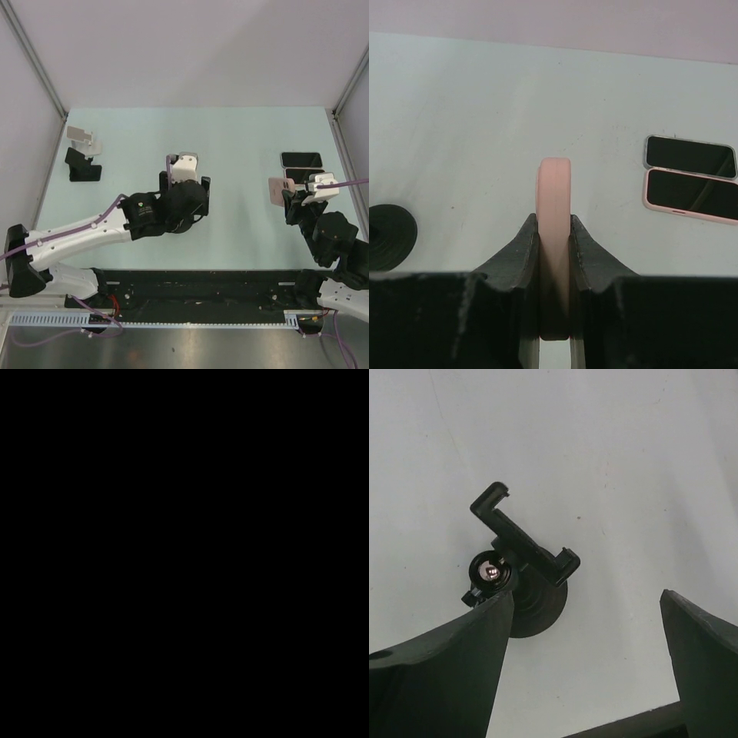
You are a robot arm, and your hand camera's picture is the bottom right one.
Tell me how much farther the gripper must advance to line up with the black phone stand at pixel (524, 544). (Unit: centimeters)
5.2 cm
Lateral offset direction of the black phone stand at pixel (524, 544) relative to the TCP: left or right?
left
